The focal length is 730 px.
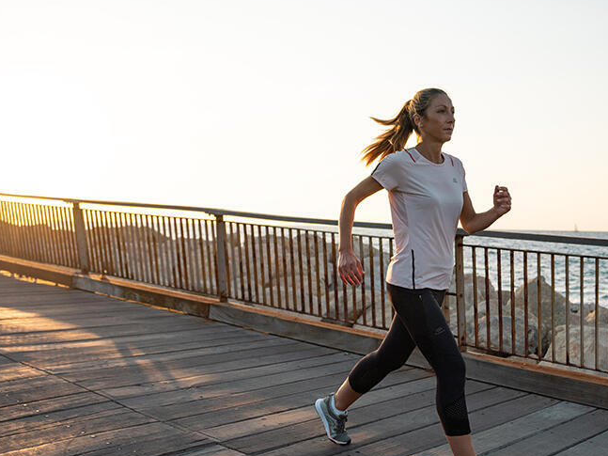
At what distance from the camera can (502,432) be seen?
432 centimetres

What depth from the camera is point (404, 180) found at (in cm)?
360

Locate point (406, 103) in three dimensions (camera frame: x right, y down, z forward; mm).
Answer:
(541, -650, 3847)

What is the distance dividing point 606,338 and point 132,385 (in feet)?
24.8

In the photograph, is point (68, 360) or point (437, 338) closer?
point (437, 338)

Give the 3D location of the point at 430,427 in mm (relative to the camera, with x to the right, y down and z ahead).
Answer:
(787, 1237, 4451)

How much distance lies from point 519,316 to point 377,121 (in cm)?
829

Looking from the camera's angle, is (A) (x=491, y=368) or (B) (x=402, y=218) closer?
(B) (x=402, y=218)

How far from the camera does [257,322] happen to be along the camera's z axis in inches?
296

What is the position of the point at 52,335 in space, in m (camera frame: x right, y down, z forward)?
(-2.39, 1.03, 7.26)

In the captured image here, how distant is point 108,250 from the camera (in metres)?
9.60

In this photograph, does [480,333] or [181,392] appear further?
[480,333]

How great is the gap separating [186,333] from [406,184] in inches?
171

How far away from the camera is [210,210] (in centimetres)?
778

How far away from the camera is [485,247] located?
5485 millimetres

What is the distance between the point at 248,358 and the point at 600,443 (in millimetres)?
3165

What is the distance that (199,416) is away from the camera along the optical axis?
4.71 metres

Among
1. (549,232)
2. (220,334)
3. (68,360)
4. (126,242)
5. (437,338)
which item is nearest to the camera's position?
(437,338)

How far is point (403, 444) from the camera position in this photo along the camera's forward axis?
13.7 feet

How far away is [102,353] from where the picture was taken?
21.3 feet

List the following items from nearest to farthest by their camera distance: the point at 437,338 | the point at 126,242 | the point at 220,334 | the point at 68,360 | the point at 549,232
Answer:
the point at 437,338
the point at 549,232
the point at 68,360
the point at 220,334
the point at 126,242

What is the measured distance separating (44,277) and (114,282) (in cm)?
180

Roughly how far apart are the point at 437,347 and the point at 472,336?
7597 millimetres
